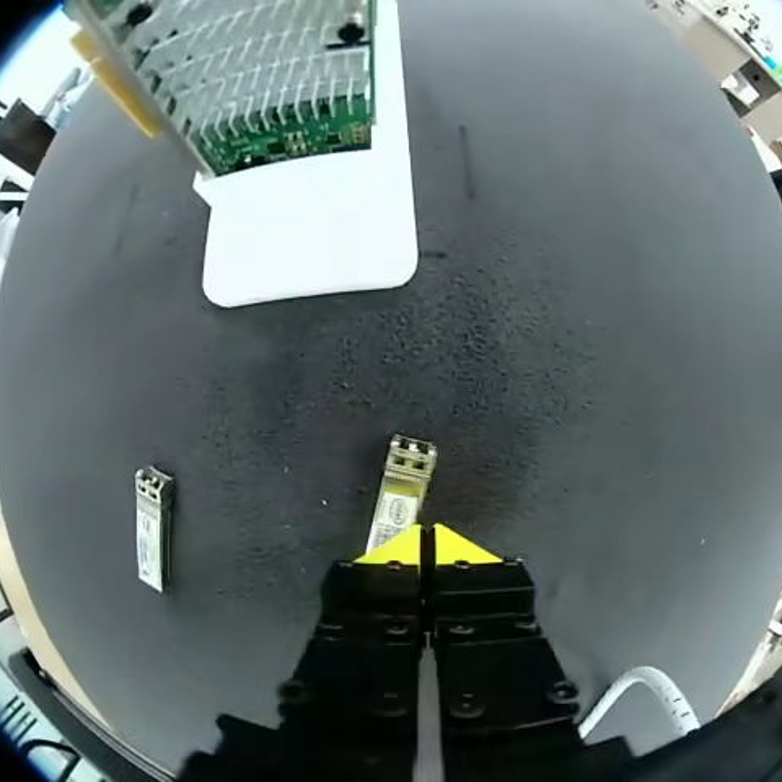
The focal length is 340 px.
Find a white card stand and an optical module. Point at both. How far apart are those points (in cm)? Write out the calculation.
White card stand: at (311, 245), depth: about 10.8 cm
Optical module: at (404, 481), depth: about 10.8 cm
Gap in the image plane: about 8.7 cm
Depth gap = 10.8 - 10.8 = 0.0 cm
Straight-line distance = sqrt(gap in the image plane^2 + depth gap^2) = sqrt(8.7^2 + 0.0^2) = 8.7 cm
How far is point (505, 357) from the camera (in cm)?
11.9
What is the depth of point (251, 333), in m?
0.110
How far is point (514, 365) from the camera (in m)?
0.119
